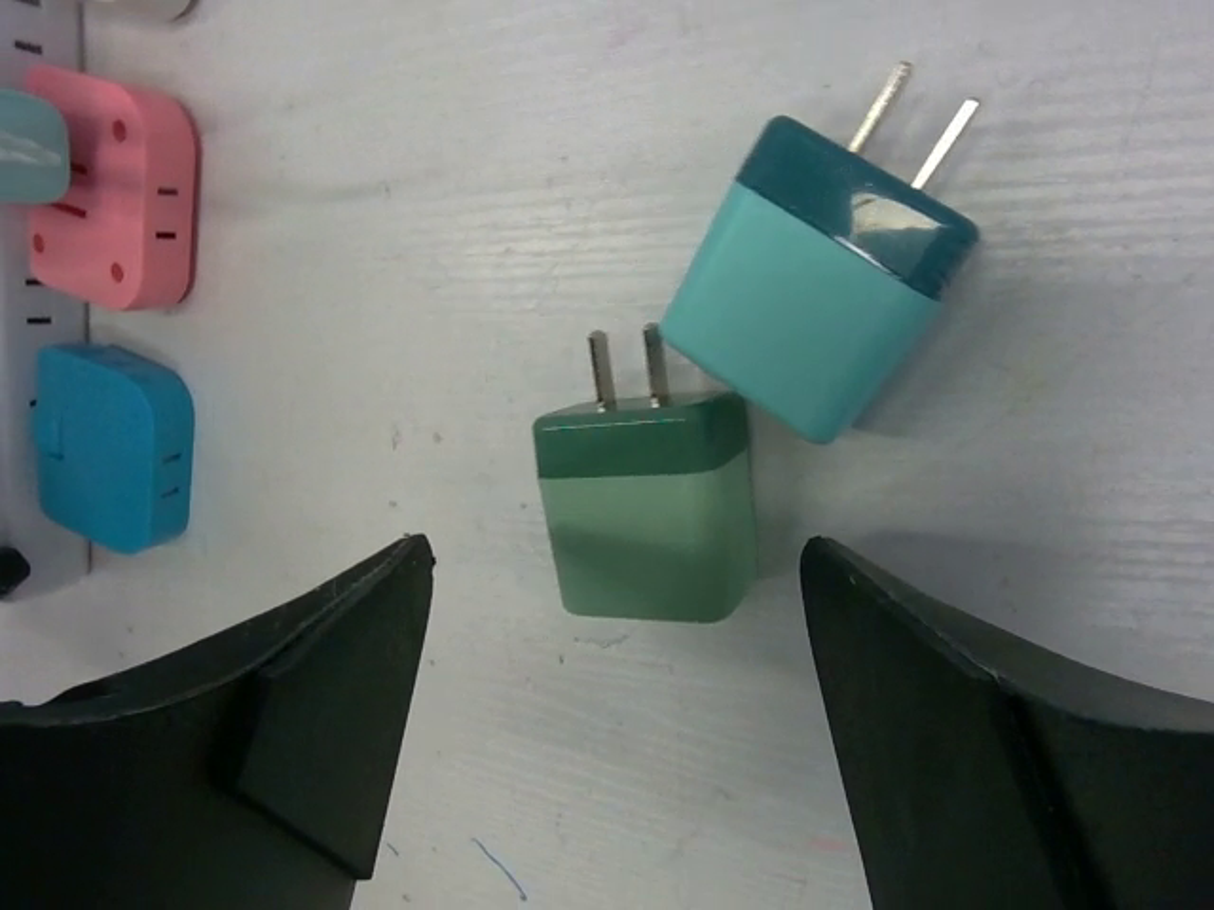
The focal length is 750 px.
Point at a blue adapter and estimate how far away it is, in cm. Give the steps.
Location: (827, 256)
Opposite edges: (734, 180), (938, 296)
Size in pixels = √((938 − 734)² + (296 − 180)²) = 235 px
Actual size ≈ 4.0 cm
Distance from the camera = focal length × actual size / size in pixels = 750 × 4.0 / 235 = 12.8 cm
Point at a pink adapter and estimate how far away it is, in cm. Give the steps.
Location: (110, 245)
Opposite edges: (111, 82), (111, 308)
Size in pixels = 308 − 82 = 226 px
Actual size ≈ 6.3 cm
Distance from the camera = focal length × actual size / size in pixels = 750 × 6.3 / 226 = 20.9 cm
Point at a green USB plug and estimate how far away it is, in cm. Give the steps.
Location: (642, 474)
Opposite edges: (538, 482), (749, 468)
Size in pixels = √((749 − 538)² + (482 − 468)²) = 211 px
Actual size ≈ 4.4 cm
Distance from the camera = focal length × actual size / size in pixels = 750 × 4.4 / 211 = 15.6 cm
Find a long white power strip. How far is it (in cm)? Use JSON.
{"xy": [44, 545], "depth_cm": 27.2}
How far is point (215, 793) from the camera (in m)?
0.071
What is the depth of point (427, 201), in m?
0.189
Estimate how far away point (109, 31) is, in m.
0.229
